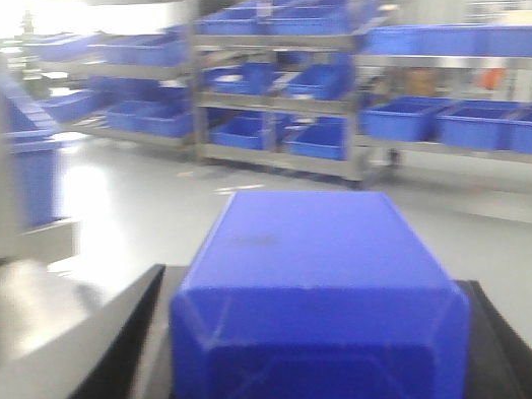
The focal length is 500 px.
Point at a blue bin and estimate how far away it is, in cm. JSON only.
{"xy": [327, 342], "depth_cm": 7.5}
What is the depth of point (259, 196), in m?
0.12
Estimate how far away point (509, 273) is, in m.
2.17
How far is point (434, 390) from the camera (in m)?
0.07
